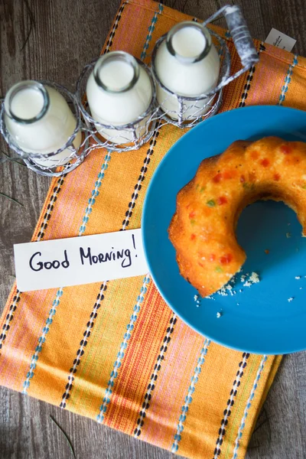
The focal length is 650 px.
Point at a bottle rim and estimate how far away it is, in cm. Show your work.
Position in the image: (112, 58)
Edge pixels: (93, 73), (138, 67)
Apparent size = sqrt((138 - 93)^2 + (73 - 67)^2) = 45 px
Actual size: about 4.1 cm
Distance from the camera = focal length * actual size / apparent size = 650 * 4.1 / 45 = 59.2 cm
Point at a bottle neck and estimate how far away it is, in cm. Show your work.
Position in the image: (189, 42)
Edge pixels: (166, 40), (211, 44)
Apparent size = sqrt((211 - 166)^2 + (44 - 40)^2) = 45 px
Actual size: about 4.1 cm
Distance from the camera = focal length * actual size / apparent size = 650 * 4.1 / 45 = 59.2 cm
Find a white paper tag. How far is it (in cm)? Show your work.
Position in the image: (79, 260)
Edge pixels: (15, 268), (142, 251)
Apparent size = sqrt((142 - 15)^2 + (268 - 251)^2) = 128 px
Actual size: about 14.0 cm
Distance from the camera = focal length * actual size / apparent size = 650 * 14.0 / 128 = 71.1 cm
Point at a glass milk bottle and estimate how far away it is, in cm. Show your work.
Position in the image: (187, 69)
Edge pixels: (183, 118), (190, 21)
Apparent size = sqrt((190 - 183)^2 + (118 - 21)^2) = 97 px
Actual size: about 8.9 cm
Distance from the camera = focal length * actual size / apparent size = 650 * 8.9 / 97 = 59.6 cm
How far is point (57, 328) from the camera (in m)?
0.713
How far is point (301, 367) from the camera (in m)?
0.727
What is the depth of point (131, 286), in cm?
71.5
